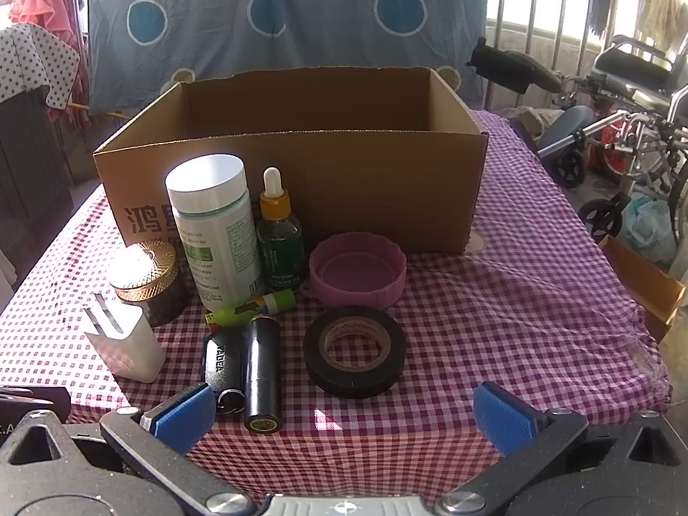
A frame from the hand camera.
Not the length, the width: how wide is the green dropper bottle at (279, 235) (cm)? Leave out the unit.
2.9

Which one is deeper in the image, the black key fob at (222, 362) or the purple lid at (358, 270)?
purple lid

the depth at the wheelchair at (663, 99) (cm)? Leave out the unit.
84.8

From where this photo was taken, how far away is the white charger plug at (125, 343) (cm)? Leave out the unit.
20.9

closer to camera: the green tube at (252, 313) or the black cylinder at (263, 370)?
black cylinder

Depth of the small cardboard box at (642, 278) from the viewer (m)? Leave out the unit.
0.898

